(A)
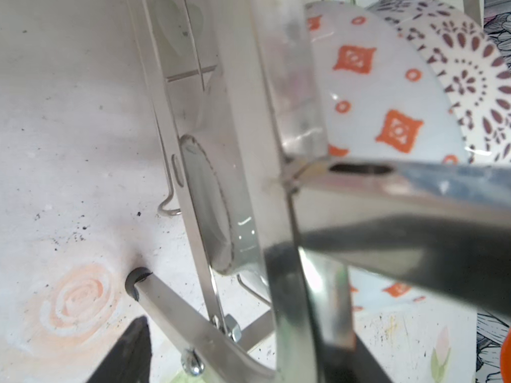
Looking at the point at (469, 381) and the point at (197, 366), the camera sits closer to the point at (197, 366).
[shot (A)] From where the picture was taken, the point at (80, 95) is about 167 mm away.
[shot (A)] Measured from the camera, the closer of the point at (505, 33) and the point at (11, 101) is the point at (11, 101).
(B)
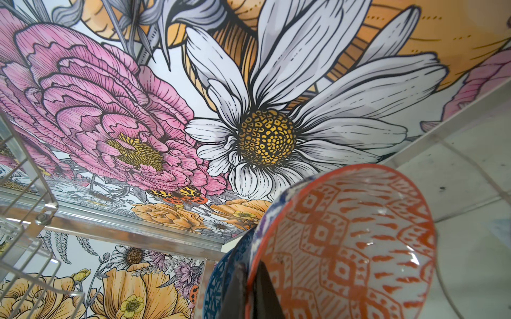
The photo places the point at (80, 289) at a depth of 556 mm.
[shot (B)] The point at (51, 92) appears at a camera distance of 222 mm.
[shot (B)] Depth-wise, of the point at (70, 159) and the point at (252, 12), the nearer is the point at (252, 12).
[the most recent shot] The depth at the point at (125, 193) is 473 mm.
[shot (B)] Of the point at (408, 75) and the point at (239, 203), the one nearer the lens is the point at (408, 75).
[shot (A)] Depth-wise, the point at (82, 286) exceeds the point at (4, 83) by 36 mm.
